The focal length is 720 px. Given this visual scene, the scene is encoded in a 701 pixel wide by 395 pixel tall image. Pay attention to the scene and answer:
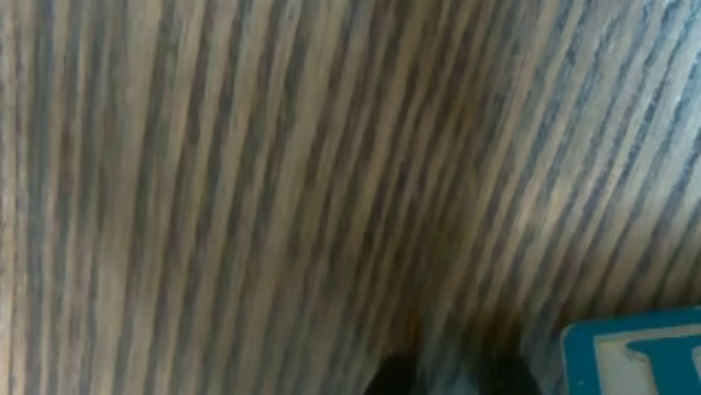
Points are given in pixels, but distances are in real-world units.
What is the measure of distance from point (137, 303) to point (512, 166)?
54 mm

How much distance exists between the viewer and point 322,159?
3.42 inches

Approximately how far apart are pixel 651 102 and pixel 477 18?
22mm

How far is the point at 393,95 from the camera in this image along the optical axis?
0.267 feet

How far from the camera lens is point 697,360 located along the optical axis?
0.252ft

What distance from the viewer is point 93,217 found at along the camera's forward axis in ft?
0.320

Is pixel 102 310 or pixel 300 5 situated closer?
pixel 300 5

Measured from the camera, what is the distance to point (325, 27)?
3.12 inches

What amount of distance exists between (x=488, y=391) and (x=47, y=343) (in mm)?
64

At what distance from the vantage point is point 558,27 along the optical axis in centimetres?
7.4

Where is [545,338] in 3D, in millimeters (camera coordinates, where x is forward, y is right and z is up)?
(92, 25, -18)

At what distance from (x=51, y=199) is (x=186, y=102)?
2.4cm

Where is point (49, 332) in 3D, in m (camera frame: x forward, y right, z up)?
(0.108, -0.042, -0.018)

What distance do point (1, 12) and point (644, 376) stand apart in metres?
0.084

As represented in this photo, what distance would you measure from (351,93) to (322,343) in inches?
1.41

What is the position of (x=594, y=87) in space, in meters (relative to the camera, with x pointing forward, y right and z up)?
(0.076, 0.027, 0.012)

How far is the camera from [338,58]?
81 mm

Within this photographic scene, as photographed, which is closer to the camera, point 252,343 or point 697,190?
point 697,190

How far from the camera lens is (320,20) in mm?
79

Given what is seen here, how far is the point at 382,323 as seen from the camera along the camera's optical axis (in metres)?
0.096
